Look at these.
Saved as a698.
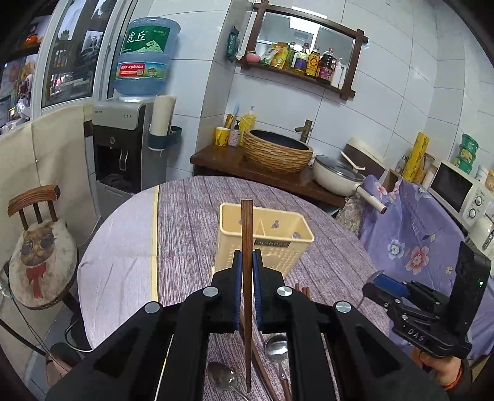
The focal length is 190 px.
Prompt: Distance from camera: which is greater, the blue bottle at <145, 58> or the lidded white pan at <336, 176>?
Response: the lidded white pan

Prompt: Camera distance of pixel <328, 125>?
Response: 107.2 cm

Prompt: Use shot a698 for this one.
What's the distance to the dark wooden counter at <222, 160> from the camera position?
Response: 87.7 cm

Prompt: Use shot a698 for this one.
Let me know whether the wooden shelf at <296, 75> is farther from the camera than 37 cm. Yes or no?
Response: yes

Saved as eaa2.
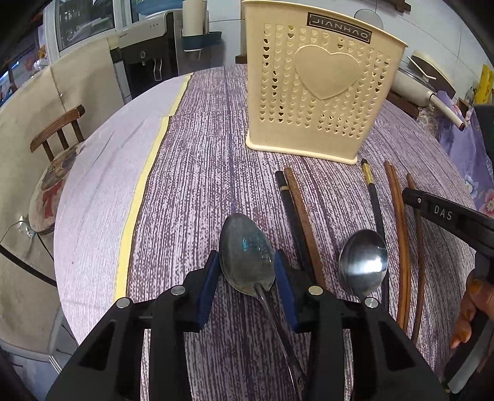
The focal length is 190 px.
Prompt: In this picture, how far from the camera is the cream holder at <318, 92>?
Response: 13.1 cm

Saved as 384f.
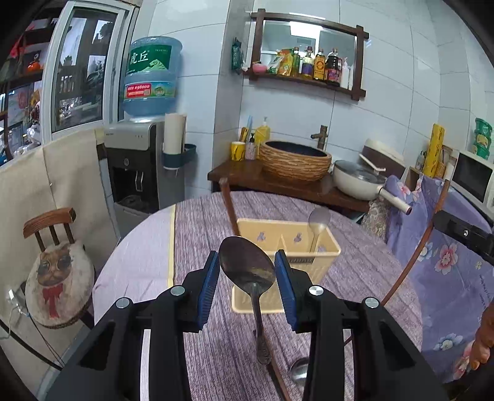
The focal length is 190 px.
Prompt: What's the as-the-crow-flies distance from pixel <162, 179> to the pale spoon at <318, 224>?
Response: 71.2 cm

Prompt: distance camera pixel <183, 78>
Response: 73.4 cm

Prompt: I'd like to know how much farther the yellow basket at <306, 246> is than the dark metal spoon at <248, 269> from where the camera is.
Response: 17.6 cm

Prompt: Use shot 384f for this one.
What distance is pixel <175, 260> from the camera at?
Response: 37.5 cm

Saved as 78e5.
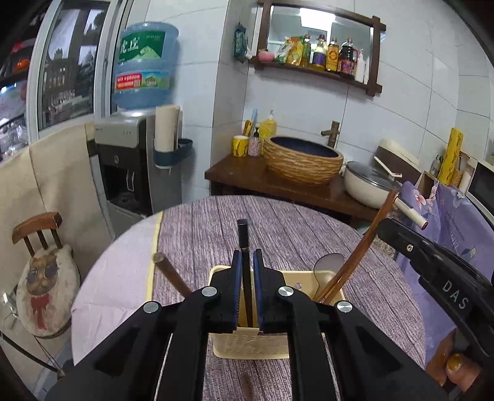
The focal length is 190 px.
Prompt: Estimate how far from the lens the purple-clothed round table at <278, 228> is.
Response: 50.1 cm

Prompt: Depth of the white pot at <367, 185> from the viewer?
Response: 61.7 cm

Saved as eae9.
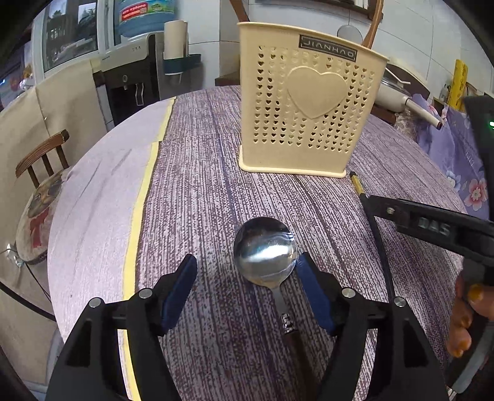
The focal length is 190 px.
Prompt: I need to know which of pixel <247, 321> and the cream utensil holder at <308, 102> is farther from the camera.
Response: the cream utensil holder at <308, 102>

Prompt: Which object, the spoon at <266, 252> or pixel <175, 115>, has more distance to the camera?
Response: pixel <175, 115>

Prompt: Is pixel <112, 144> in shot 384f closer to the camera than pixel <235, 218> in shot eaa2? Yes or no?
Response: no

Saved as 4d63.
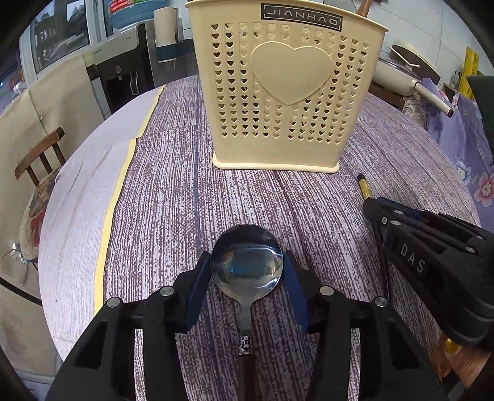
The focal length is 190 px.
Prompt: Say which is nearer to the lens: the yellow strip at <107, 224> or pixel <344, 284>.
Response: pixel <344, 284>

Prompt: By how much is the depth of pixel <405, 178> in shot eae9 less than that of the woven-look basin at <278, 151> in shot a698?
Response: 58.5 cm

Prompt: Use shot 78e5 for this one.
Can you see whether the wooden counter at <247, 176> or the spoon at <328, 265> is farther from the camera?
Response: the wooden counter

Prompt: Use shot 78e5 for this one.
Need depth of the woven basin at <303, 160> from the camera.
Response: 67.7 cm

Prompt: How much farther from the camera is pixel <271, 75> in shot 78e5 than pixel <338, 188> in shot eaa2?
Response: 72.3 cm

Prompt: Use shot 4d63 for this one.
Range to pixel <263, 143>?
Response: 15.7 cm

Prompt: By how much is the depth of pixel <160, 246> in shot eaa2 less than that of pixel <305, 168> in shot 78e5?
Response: 56.2 cm

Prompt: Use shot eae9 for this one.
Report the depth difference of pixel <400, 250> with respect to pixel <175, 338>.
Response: 4.6 cm

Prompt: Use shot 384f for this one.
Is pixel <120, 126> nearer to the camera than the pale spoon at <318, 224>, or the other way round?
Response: the pale spoon at <318, 224>

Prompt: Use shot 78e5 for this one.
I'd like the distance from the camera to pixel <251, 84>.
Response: 94.2 cm

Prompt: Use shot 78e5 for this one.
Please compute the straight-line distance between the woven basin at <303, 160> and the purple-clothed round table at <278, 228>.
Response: 31.7 cm

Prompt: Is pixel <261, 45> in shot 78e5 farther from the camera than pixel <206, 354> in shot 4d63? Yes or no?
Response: yes

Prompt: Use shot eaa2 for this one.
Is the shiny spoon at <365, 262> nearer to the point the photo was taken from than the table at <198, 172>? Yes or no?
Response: yes

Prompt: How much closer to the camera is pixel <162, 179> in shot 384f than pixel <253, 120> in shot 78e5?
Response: 23.1 cm

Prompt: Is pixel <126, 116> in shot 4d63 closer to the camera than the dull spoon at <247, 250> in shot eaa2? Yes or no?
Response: no

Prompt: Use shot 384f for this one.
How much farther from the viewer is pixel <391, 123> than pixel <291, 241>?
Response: 60.2 cm

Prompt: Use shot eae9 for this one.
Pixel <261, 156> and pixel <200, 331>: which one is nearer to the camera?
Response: pixel <200, 331>

